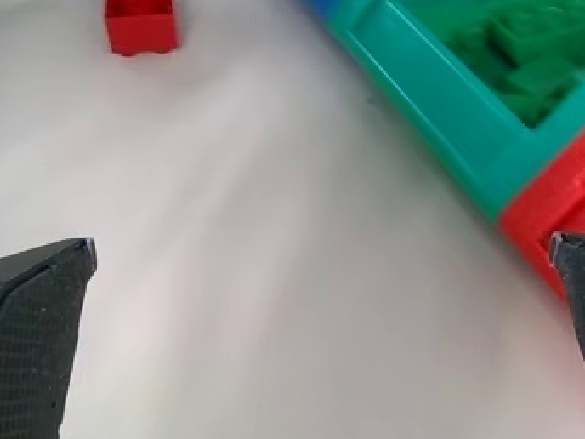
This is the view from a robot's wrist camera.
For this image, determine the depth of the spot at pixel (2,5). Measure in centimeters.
About 35.2 centimeters.
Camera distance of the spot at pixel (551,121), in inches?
About 8.2 inches.
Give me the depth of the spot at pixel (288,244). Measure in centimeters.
Around 24.8 centimeters.
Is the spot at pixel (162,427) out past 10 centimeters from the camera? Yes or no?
Yes.
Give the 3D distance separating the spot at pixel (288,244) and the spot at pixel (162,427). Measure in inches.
Roughly 3.1 inches in a straight line.
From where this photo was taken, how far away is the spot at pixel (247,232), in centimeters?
Roughly 25.3 centimeters.
